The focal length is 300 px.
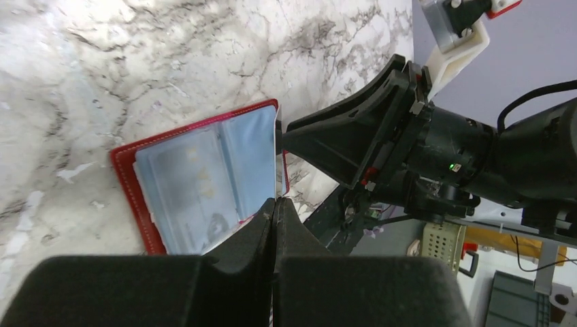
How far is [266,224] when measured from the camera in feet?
0.341

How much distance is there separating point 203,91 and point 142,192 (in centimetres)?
9.0

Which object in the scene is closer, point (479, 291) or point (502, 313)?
point (502, 313)

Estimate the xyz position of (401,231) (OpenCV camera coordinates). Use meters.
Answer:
(0.253, 0.147, 0.678)

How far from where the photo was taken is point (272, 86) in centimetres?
29.4

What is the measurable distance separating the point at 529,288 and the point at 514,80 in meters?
2.537

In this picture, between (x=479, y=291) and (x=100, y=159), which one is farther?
(x=479, y=291)

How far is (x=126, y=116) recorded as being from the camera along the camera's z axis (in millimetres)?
191

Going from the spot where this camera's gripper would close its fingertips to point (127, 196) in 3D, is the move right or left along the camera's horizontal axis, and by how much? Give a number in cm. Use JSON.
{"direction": "left", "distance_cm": 10.2}

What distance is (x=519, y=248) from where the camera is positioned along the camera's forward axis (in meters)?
0.741

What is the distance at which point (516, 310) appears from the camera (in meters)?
2.190

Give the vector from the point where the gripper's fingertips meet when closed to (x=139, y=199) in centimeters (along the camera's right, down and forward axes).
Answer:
(-9.6, 0.4, 4.9)

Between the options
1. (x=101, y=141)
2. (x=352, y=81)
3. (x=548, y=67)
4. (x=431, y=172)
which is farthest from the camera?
(x=548, y=67)

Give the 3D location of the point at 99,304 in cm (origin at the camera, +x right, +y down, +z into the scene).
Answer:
(-2.0, 1.4, 3.0)

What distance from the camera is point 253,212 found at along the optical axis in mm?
284

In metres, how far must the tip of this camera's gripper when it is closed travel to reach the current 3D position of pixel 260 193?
0.143

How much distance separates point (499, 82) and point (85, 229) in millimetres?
696

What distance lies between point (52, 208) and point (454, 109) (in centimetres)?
70.7

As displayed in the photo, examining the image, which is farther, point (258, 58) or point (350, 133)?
point (258, 58)

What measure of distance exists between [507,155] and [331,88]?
0.225 metres

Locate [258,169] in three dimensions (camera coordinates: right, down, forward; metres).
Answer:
(-0.031, 0.003, 0.280)

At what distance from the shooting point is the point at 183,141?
21.3 centimetres

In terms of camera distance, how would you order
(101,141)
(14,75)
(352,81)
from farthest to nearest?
(352,81), (101,141), (14,75)

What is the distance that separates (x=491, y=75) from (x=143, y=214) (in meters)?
0.657

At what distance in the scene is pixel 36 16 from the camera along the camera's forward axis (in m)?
0.151

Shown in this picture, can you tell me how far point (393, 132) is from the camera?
22.2 centimetres

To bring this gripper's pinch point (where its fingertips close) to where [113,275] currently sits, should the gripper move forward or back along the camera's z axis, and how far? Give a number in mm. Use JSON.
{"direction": "back", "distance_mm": 117}
